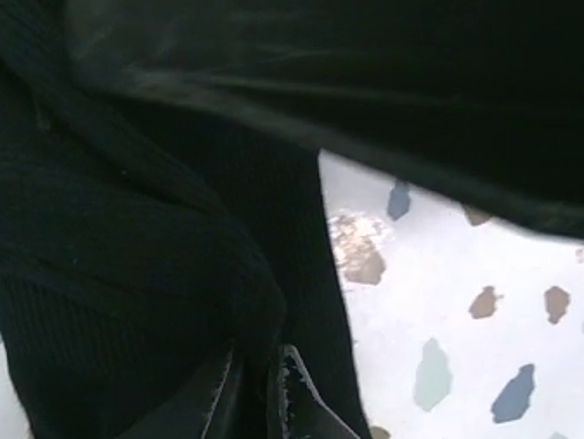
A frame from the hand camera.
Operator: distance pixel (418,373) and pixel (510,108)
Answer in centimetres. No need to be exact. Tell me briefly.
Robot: Pixel (510,108) lies at a distance from pixel (418,373) of about 14 cm.
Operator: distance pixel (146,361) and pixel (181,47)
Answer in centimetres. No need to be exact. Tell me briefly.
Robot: Pixel (181,47) lies at a distance from pixel (146,361) of about 8 cm.
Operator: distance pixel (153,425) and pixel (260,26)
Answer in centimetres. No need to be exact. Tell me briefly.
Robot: Pixel (260,26) lies at a distance from pixel (153,425) of about 6 cm.
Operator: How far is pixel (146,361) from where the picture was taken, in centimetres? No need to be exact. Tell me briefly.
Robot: The depth of pixel (146,361) is 15 cm.
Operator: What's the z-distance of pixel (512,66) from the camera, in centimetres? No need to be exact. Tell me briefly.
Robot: The range from the camera to pixel (512,66) is 7 cm.
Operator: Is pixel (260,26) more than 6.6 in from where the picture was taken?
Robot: no
